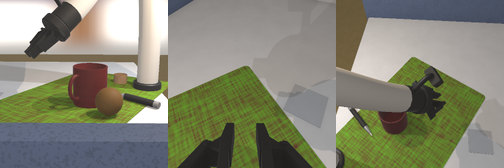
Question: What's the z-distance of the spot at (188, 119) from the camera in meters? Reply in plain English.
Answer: That's 0.266 m.

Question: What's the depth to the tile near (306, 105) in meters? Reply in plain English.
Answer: The depth is 0.294 m.

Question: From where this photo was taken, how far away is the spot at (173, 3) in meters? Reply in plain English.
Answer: Roughly 0.510 m.

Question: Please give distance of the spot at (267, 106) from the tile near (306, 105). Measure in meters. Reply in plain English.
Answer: ~0.090 m

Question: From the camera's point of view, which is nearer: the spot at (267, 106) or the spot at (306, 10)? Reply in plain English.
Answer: the spot at (267, 106)

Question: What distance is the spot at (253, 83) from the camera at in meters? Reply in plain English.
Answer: Depth: 0.325 m.

